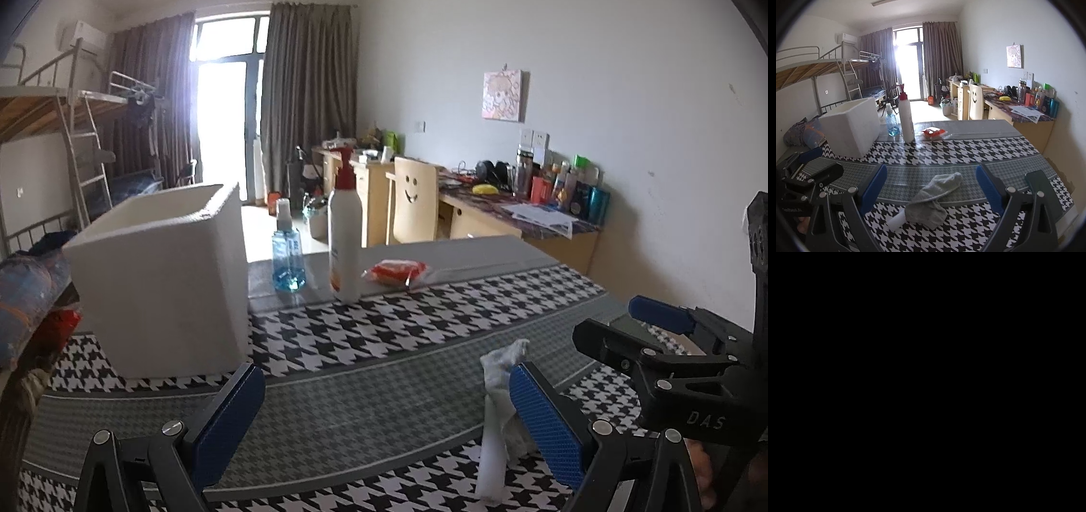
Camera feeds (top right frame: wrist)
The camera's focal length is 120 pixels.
Q1. Looking at the picture, what's the actual width of the white pump bottle seen at (906, 120) in cm? Round it.
A1. Approximately 4 cm

Q2. For this image, determine the depth of the grey sock seen at (935, 196). In cm, please. Round it.
A2. Approximately 19 cm

Q3. Depth comparison between the white roll seen at (897, 220) and the white pump bottle seen at (906, 120): which is farther?
A3. The white pump bottle

